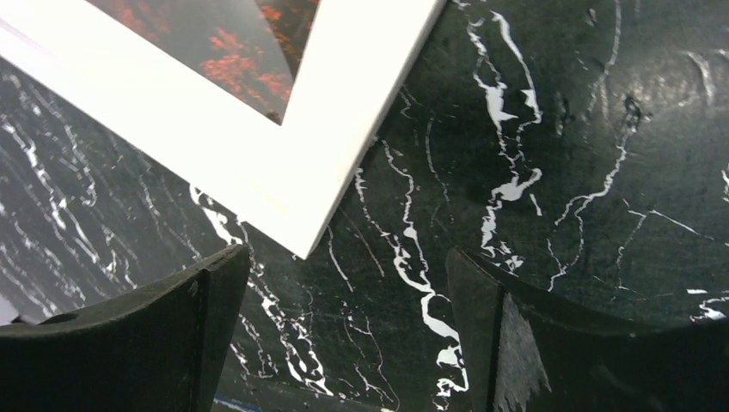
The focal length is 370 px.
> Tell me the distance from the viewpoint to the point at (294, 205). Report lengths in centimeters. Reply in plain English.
From where the picture was taken, the point at (294, 205) is about 20.4 centimeters away.
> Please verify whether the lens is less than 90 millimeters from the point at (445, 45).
no
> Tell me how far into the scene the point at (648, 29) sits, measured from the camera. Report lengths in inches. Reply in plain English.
The z-distance from the camera to the point at (648, 29) is 4.6 inches.
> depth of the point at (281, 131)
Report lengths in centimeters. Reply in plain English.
The estimated depth of the point at (281, 131) from the camera is 18.7 centimeters.
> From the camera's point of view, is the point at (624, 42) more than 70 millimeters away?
yes
